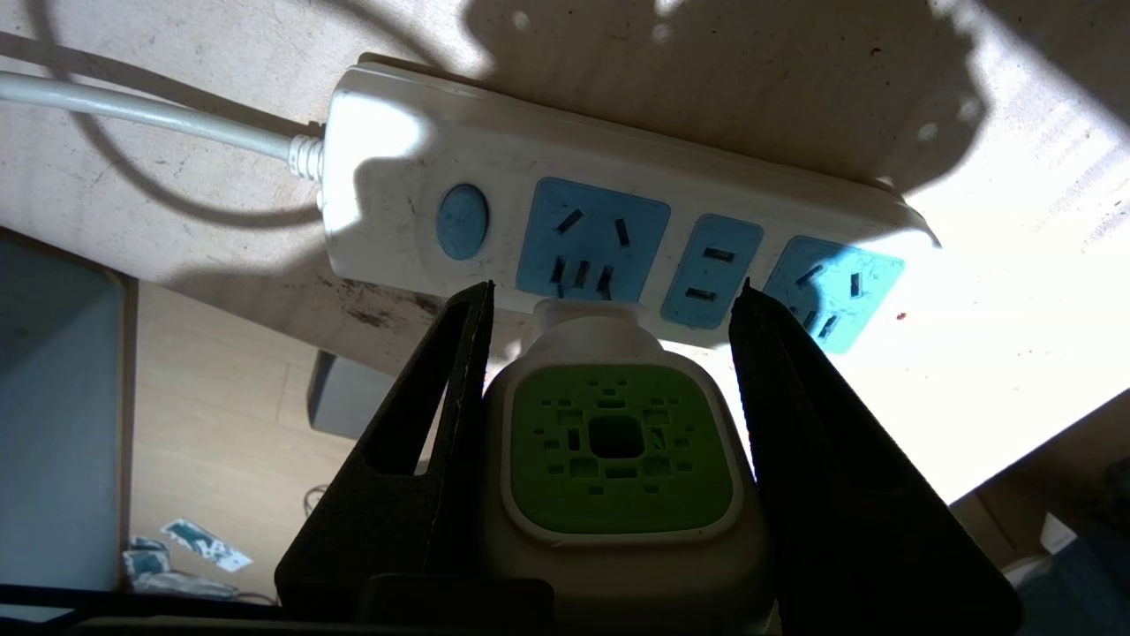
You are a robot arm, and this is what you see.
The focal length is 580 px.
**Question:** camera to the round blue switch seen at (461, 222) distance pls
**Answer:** 14.8 centimetres from the camera.

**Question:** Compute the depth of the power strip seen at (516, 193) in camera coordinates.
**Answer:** The power strip seen at (516, 193) sits about 14.4 centimetres away.

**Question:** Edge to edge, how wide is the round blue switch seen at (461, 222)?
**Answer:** Something like 1.2 centimetres.

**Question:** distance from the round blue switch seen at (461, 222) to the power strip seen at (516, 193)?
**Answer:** Close to 1.6 centimetres.

